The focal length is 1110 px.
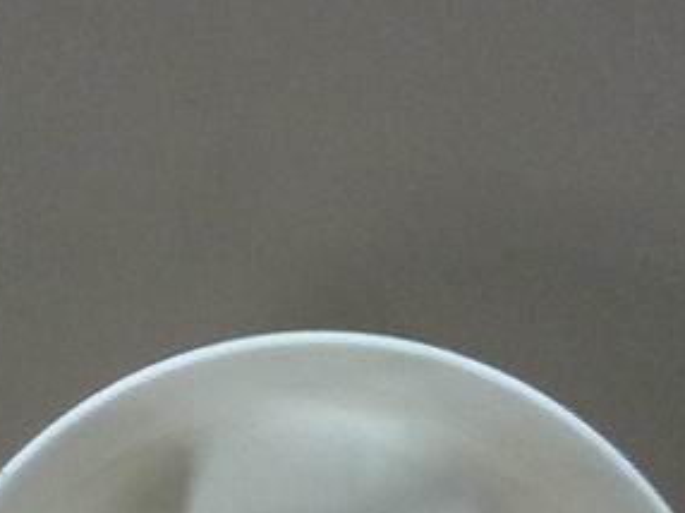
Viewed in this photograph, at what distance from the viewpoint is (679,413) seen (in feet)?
0.689

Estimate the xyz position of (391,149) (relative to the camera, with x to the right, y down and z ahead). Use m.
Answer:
(0.009, -0.020, 0.213)

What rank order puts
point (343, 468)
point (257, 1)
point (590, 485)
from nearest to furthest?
1. point (590, 485)
2. point (343, 468)
3. point (257, 1)

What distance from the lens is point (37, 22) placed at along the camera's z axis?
211 mm

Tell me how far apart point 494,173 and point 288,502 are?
0.238 ft

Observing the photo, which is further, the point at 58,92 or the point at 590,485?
the point at 58,92

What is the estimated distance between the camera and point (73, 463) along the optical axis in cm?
16.9

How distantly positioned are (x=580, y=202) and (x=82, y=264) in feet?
0.311

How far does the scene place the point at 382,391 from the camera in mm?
179

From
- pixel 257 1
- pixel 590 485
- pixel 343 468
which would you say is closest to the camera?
pixel 590 485

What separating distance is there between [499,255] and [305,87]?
0.049m

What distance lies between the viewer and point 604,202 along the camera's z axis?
0.701ft

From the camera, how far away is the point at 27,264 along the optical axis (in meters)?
0.207

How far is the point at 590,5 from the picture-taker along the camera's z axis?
0.217 metres

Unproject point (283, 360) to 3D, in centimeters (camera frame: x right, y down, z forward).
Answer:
(-0.9, 1.6, 16.8)

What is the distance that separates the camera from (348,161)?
21.2cm

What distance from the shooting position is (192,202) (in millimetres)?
209

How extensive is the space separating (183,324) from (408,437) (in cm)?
4.8

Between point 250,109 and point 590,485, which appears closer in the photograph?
point 590,485

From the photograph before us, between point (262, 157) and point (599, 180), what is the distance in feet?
0.210

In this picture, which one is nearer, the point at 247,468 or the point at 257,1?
the point at 247,468

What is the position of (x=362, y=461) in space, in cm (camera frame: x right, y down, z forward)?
(0.3, 3.5, 19.3)

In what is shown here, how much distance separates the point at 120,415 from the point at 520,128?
0.096 m
